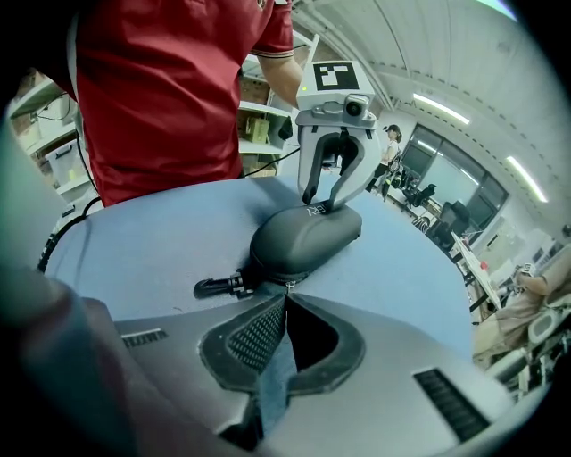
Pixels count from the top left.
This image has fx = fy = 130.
Say the depth of the spot at [389, 294]. A rough figure will do.
165 millimeters
Between the spot at [320, 229] and the spot at [211, 241], which is nearer the lens?
the spot at [320, 229]
I need to know which is nearer the camera, the spot at [413, 215] or the spot at [302, 246].
the spot at [302, 246]
Is the spot at [307, 242] at a shallower depth than the spot at [261, 149]? Reply YES or NO.
YES
